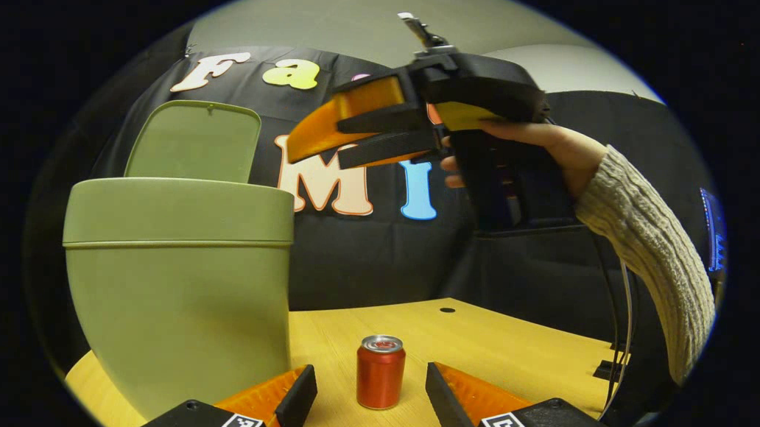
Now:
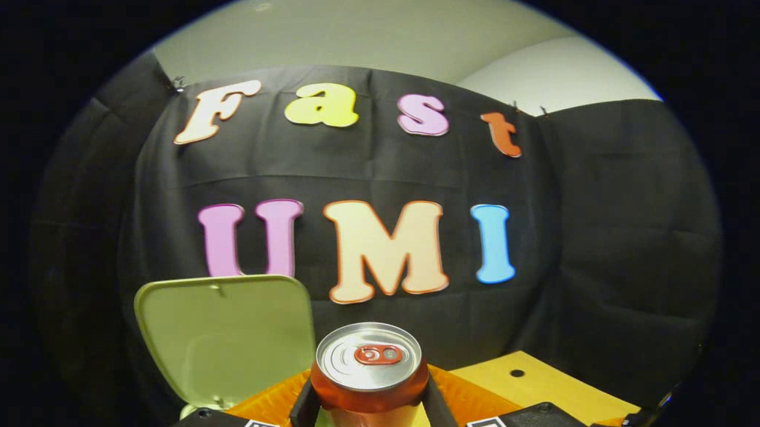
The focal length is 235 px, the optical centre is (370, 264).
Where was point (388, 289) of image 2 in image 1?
[318, 205]
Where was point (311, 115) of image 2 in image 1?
[281, 79]
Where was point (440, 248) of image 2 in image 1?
[367, 180]
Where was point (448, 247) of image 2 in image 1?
[375, 182]
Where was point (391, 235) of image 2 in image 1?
[326, 163]
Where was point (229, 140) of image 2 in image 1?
[214, 90]
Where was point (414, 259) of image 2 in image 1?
[343, 185]
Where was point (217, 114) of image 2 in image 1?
[210, 73]
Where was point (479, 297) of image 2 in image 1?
[403, 230]
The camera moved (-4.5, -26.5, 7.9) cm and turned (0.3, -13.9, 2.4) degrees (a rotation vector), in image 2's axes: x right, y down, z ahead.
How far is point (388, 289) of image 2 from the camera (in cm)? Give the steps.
Match in image 1: (318, 205)
Lens distortion: too large to triangulate
Estimated depth: about 63.0 cm
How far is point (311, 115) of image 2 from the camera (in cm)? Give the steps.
Match in image 1: (281, 79)
Lens distortion: too large to triangulate
Estimated depth: about 53.6 cm
